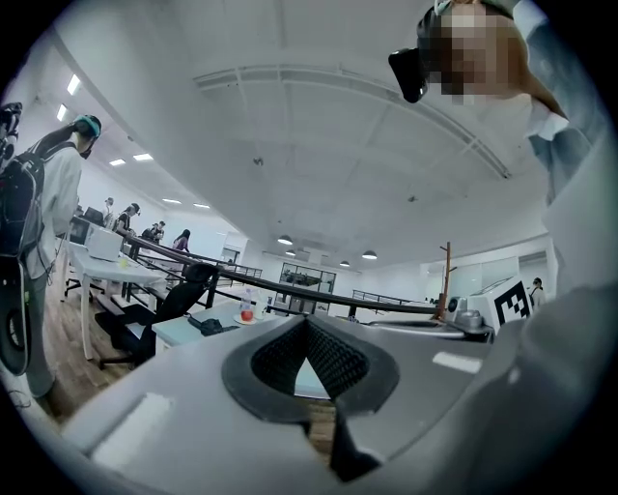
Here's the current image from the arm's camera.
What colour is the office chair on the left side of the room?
Black

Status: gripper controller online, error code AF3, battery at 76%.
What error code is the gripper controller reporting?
AF3

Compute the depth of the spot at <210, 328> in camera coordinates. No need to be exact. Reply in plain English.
About 2ft.

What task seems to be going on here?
People wearing head-mounted gear and backpacks seem to be working at tables, perhaps recording demonstrations, but the exact task isn't clear.

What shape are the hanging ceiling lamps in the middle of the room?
They look round, like shallow domes.

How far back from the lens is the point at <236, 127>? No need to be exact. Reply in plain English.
The camera is 8ft from the point at <236, 127>.

